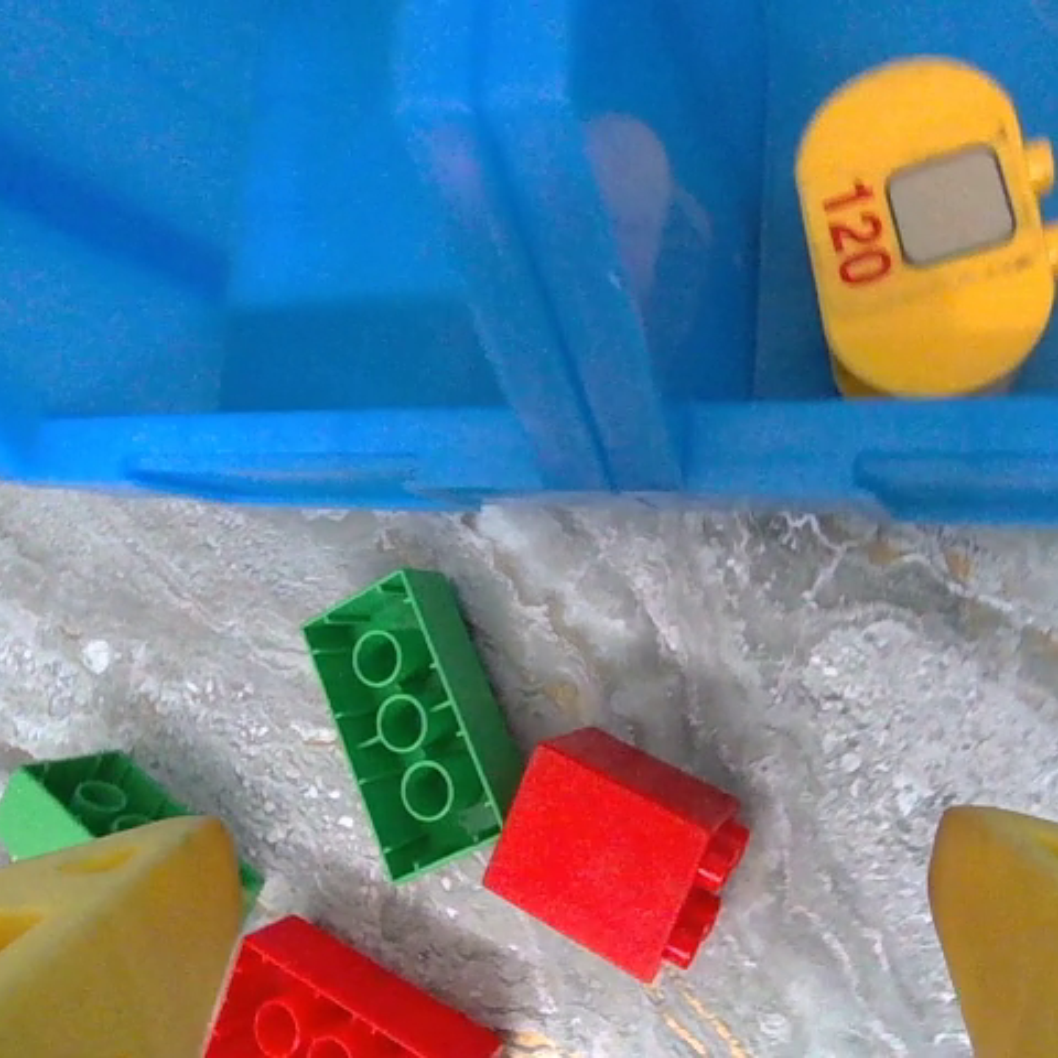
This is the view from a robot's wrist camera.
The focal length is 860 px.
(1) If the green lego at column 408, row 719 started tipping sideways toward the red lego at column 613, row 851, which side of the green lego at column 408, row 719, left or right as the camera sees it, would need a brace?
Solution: right
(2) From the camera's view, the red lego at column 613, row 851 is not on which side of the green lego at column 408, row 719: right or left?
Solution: left
